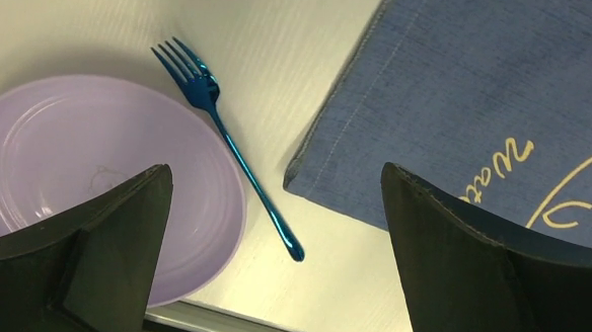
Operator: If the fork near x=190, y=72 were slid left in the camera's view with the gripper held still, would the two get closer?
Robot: no
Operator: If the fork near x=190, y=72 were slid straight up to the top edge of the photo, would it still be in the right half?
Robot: no
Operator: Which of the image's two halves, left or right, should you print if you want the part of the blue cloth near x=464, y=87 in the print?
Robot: right
